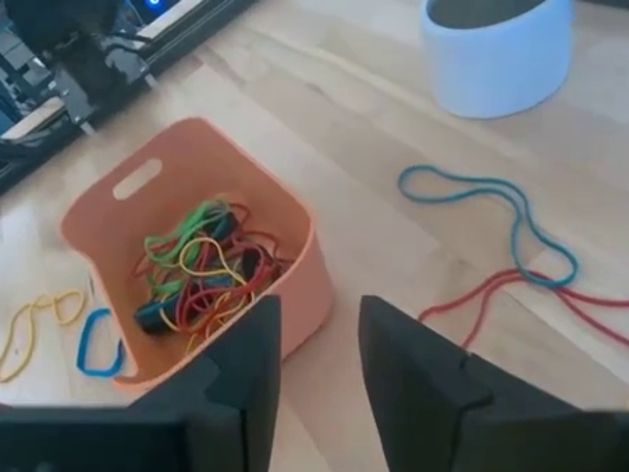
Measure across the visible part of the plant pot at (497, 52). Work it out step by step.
Actual size ≈ 9.7 cm
Edge pixels: (426, 59), (569, 59)
Size in pixels = 569 - 426 = 143 px
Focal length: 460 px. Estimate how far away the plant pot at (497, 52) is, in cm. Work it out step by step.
Distance from the camera = focal length · actual size / size in pixels = 460 · 9.7 / 143 = 31.2 cm
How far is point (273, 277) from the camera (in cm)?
31.1
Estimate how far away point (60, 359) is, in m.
0.381
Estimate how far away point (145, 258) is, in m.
0.405
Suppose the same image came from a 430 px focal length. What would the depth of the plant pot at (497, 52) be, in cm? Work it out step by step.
Distance from the camera = focal length · actual size / size in pixels = 430 · 9.7 / 143 = 29.2 cm
